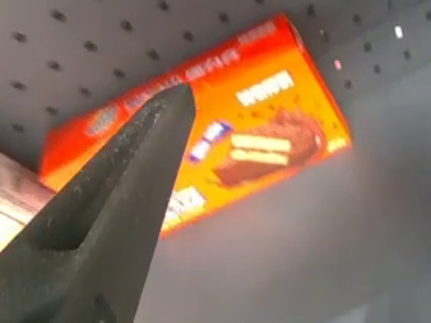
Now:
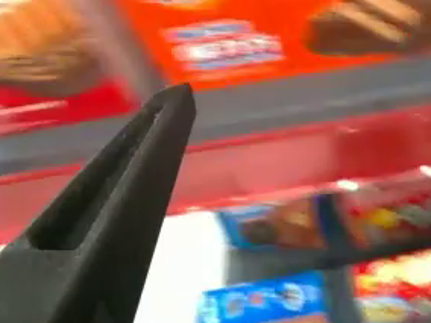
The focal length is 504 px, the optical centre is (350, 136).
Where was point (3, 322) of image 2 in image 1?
on the gripper
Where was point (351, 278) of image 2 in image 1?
out of view
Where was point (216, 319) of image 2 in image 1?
out of view
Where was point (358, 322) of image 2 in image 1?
out of view
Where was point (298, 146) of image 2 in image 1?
out of view
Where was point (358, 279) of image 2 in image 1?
out of view
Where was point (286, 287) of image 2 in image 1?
out of view
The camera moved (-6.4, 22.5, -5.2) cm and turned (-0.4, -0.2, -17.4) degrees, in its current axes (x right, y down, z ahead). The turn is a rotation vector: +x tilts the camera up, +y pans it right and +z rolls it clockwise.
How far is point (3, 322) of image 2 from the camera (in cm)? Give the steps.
In image 1: it moves with the camera, so can't triangulate
Estimated depth ≈ 6.7 cm
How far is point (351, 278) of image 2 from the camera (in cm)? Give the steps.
In image 1: out of view, so can't triangulate
Estimated depth ≈ 61.9 cm
